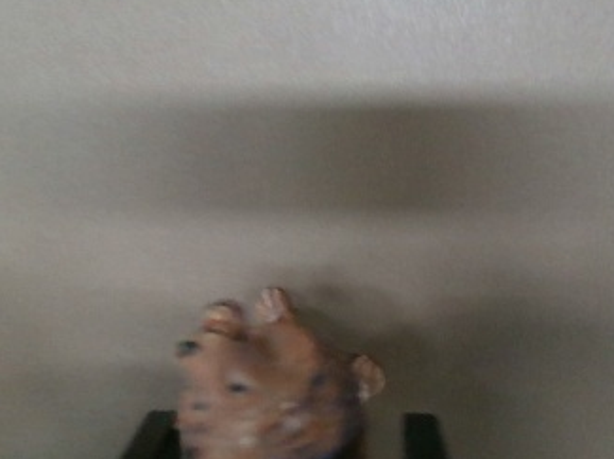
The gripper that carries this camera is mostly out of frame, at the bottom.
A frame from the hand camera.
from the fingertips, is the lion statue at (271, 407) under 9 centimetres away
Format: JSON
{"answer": true}

